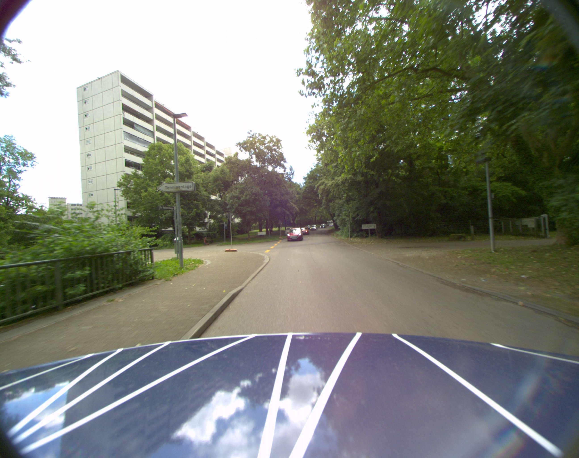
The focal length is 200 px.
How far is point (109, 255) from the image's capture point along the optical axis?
5094mm

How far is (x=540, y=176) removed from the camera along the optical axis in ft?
26.6

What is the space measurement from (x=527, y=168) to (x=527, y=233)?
9.66m

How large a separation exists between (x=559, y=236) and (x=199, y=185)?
3173cm

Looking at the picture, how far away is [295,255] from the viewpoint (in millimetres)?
12720

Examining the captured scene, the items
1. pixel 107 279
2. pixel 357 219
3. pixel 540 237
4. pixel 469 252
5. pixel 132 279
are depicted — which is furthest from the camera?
pixel 357 219

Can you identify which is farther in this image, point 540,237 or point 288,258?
point 540,237

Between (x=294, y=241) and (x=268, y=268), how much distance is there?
14.2 meters

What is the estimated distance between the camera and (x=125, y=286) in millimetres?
5700

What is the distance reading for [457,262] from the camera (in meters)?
7.76

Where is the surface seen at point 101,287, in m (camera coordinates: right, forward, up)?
(-4.44, 4.78, -1.32)

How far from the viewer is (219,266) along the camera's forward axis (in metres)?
9.15

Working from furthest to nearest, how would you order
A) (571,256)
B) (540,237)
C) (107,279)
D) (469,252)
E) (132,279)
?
(540,237), (469,252), (571,256), (132,279), (107,279)

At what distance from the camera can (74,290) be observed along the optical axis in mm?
4404

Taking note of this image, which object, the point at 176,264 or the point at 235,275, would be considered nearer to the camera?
the point at 235,275

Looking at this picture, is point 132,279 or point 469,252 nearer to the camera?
point 132,279

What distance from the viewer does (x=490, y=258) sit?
7604 millimetres

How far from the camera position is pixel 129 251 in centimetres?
558

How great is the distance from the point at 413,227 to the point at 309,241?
10.2 metres

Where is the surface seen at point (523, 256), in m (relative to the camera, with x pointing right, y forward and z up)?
(8.40, 7.33, -0.89)

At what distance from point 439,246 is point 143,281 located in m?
15.2

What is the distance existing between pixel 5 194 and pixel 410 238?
44.7m

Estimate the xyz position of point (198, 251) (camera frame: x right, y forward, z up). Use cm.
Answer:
(-824, 1809, -183)
